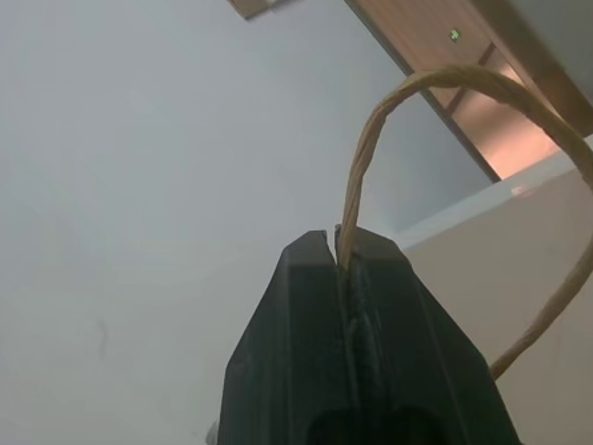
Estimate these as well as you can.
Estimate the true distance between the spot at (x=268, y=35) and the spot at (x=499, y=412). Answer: 1059 mm.
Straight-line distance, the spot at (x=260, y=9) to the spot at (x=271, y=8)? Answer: 33 mm.
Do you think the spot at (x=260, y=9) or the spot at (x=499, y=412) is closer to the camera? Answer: The spot at (x=499, y=412).
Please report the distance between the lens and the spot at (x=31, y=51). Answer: 777 mm.
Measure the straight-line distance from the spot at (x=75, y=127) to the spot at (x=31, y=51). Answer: 139 mm.
